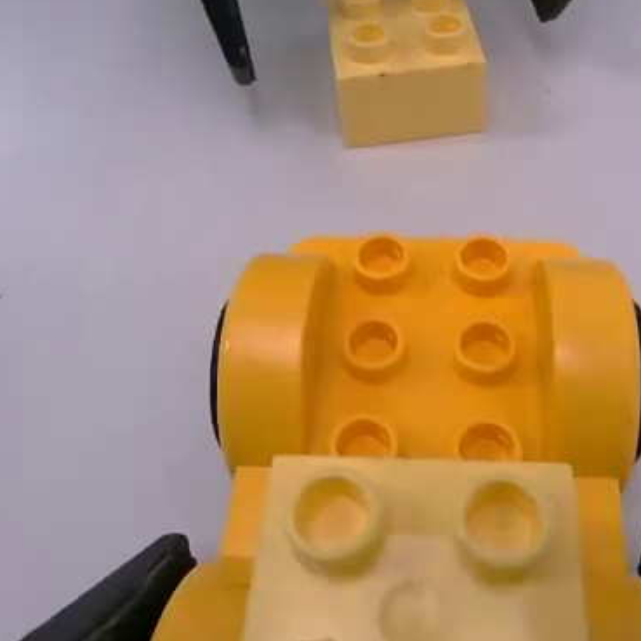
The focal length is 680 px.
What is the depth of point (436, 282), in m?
0.107
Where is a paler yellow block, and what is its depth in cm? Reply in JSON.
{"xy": [405, 51], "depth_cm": 14.4}
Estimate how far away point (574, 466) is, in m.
0.089
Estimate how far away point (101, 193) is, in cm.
15.2
